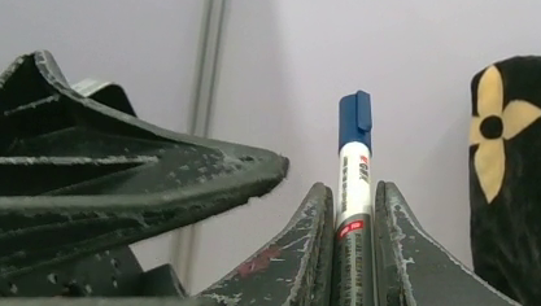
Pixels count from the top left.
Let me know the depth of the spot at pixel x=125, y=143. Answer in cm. Seen from the camera, the spot at pixel x=125, y=143 lies at a depth of 17.0 centimetres.
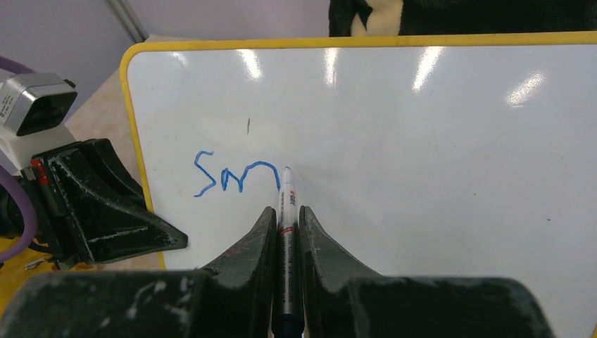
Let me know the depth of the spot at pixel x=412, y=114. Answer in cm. Seen from the camera, the spot at pixel x=412, y=114 lies at a depth of 18.2 centimetres.
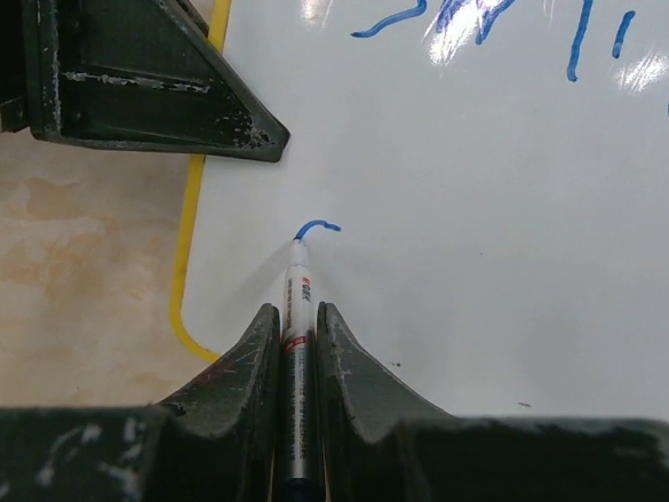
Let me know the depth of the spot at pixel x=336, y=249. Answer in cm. Seen from the camera, the spot at pixel x=336, y=249 lies at a depth of 21.4 centimetres.
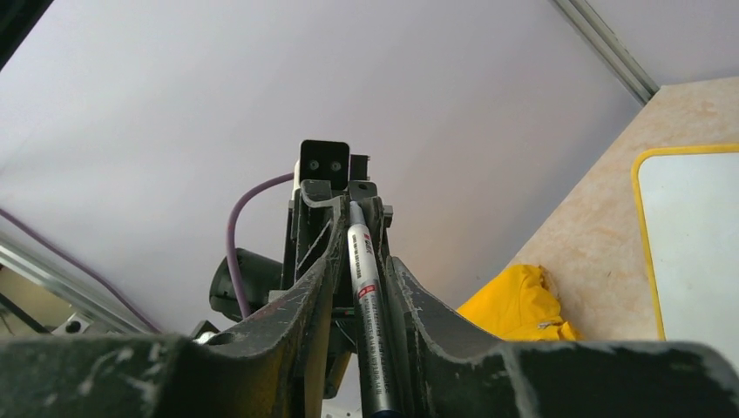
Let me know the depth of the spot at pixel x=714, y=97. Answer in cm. Seen from the camera, the spot at pixel x=714, y=97 lies at a depth of 60.9 centimetres.
